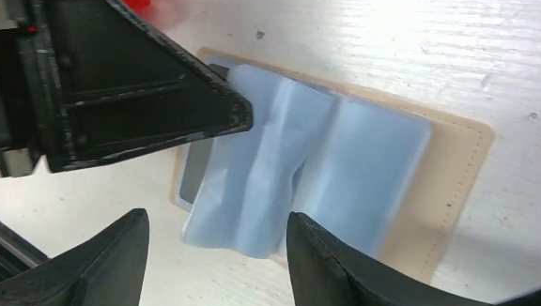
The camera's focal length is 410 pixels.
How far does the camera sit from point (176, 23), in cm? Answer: 25.7 centimeters
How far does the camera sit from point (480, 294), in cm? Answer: 18.7 centimeters
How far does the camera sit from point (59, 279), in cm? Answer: 7.7 centimeters
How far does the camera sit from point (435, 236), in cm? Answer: 19.3 centimeters
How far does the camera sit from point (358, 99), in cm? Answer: 20.5 centimeters
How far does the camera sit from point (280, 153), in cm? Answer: 21.6 centimeters
